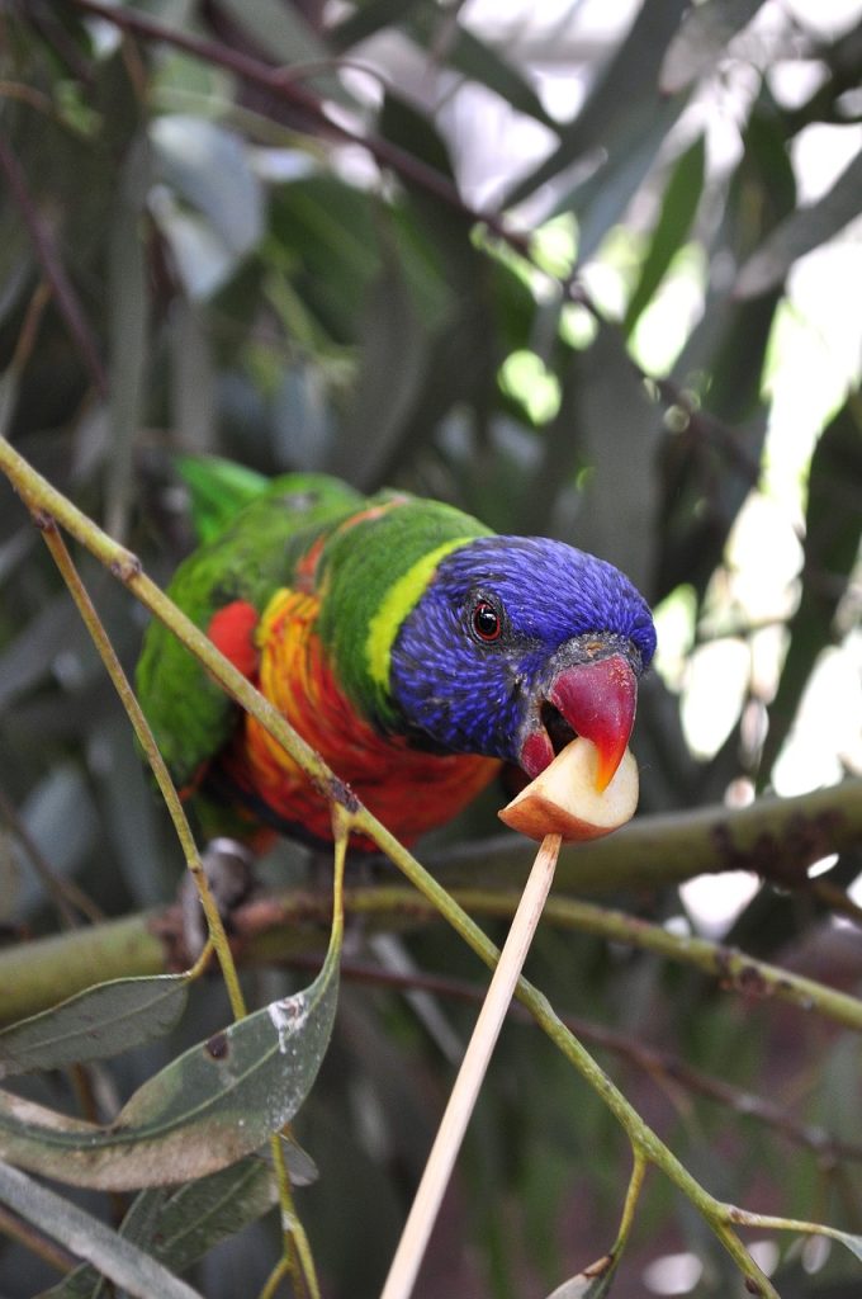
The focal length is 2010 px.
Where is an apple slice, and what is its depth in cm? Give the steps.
Position in the image: (574, 797)
Endpoints: (501, 820), (636, 776)
Size in pixels = sqrt((636 - 501)**2 + (820 - 776)**2) = 142 px
Actual size ~ 2.4 cm
Depth = focal length * actual size / size in pixels = 2010 * 2.4 / 142 = 34.0 cm
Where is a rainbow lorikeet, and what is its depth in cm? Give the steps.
Position in the image: (383, 652)
Endpoints: (146, 652), (652, 652)
Size in pixels = 652 - 146 = 506 px
Actual size ~ 11.1 cm
Depth = focal length * actual size / size in pixels = 2010 * 11.1 / 506 = 44.1 cm
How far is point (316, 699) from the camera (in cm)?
45.1
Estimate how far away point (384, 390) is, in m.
0.534
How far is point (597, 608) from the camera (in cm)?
37.2
